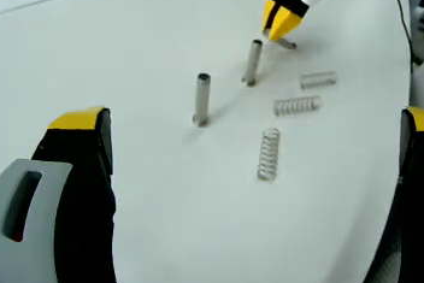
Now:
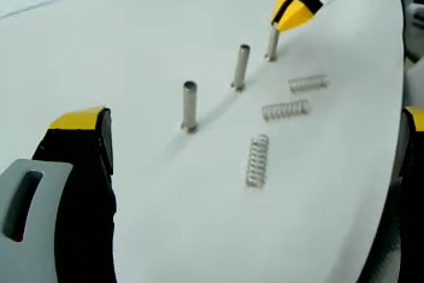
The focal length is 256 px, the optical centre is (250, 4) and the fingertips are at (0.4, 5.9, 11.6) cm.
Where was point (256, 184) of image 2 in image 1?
[267, 178]
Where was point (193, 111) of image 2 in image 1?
[206, 104]
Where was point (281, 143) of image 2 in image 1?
[291, 138]
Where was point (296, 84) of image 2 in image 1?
[307, 81]
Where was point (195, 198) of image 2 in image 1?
[206, 191]
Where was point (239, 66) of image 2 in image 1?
[250, 61]
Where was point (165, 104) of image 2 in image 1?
[175, 98]
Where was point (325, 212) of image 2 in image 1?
[335, 207]
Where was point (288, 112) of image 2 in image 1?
[298, 108]
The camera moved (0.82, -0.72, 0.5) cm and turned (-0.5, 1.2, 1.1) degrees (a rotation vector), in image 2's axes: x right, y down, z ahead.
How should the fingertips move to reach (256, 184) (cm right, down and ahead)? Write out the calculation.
Same point in image 1: (267, 178)
Lens distortion: too large to triangulate
Depth ≈ 18.0 cm
Right of the camera ≈ 0.5 cm
Down from the camera ≈ 15.5 cm
Offset = (right, down, depth) - fingertips = (0.5, 15.5, 18.0) - (0.4, 5.9, 11.6) = (0.1, 9.6, 6.4) cm
Between the fingers? no
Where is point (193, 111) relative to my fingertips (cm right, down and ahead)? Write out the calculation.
Same point in image 1: (206, 104)
Lens distortion: too large to triangulate
Depth ≈ 21.0 cm
Right of the camera ≈ -5.1 cm
Down from the camera ≈ 9.5 cm
Offset = (right, down, depth) - fingertips = (-5.1, 9.5, 21.0) - (0.4, 5.9, 11.6) = (-5.5, 3.6, 9.4) cm
Between the fingers? no
